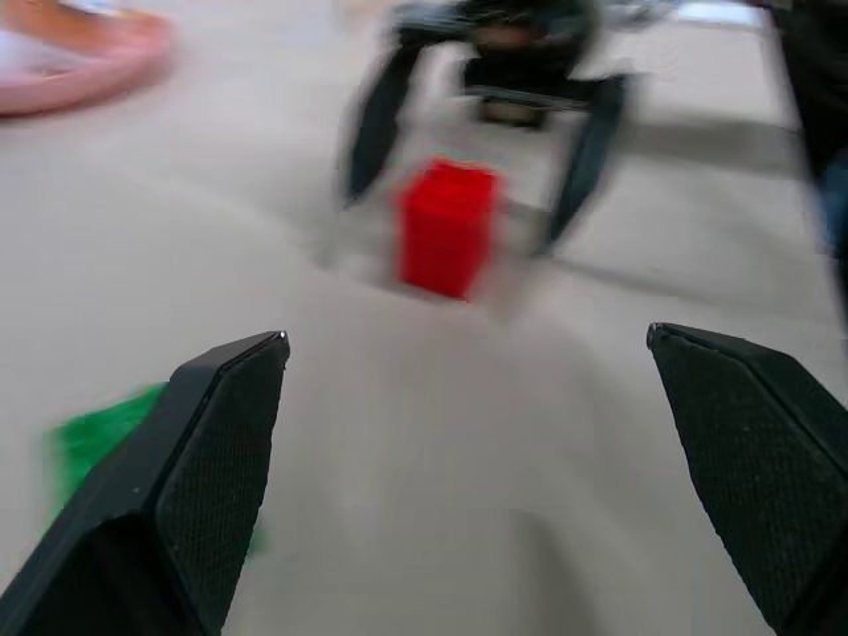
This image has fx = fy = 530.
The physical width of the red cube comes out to 3.5 centimetres.
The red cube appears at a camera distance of 17.9 centimetres.
